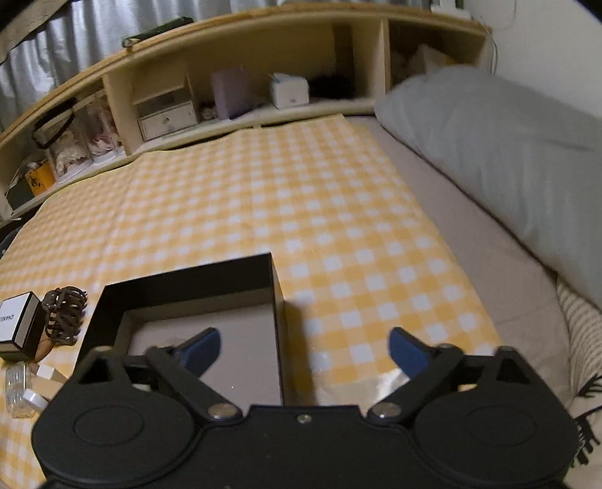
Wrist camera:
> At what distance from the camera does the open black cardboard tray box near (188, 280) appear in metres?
around 0.247 m
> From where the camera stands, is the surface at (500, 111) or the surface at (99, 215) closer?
the surface at (500, 111)
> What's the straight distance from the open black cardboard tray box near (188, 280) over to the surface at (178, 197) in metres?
around 0.269 m
